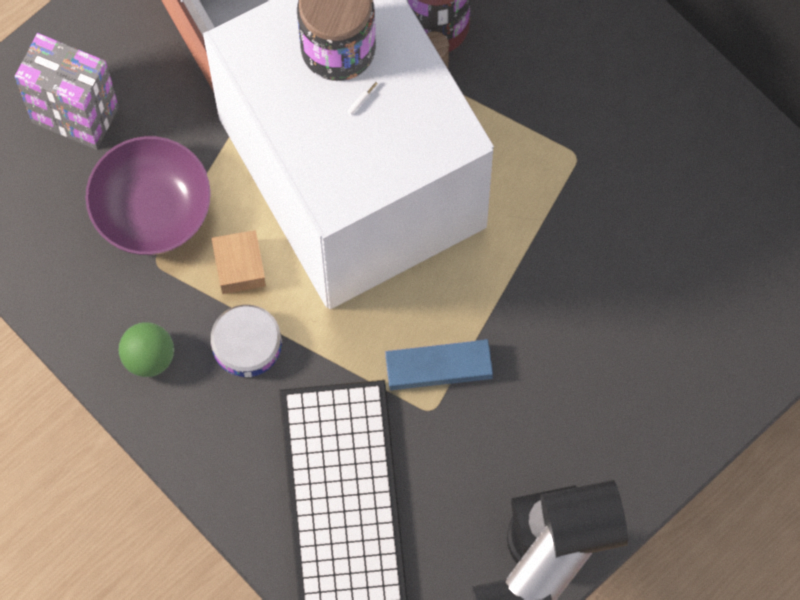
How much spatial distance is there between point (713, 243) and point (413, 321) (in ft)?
1.268

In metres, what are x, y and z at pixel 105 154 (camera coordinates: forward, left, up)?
(3.330, 0.365, 0.180)

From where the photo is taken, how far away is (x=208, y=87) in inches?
134.26

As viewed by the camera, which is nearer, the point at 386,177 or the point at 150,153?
the point at 386,177

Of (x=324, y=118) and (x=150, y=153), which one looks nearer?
(x=324, y=118)

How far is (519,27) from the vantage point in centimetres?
343.3

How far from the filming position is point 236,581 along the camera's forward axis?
391.1 cm

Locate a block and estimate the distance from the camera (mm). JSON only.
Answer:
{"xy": [238, 262], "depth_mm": 3301}

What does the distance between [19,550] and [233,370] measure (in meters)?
0.795

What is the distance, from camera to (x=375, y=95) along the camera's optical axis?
3111 millimetres

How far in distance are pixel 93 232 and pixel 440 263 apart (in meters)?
0.434

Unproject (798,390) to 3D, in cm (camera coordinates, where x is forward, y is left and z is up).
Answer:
(328.7, -48.7, -11.1)

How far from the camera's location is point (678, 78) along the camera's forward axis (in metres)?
3.411

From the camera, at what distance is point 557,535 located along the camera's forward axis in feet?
8.954

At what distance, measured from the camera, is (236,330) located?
3276 mm

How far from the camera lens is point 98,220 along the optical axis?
332.6 centimetres

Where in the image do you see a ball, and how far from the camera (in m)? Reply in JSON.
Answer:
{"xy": [146, 349], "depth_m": 3.238}

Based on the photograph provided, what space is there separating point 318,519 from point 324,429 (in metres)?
0.112
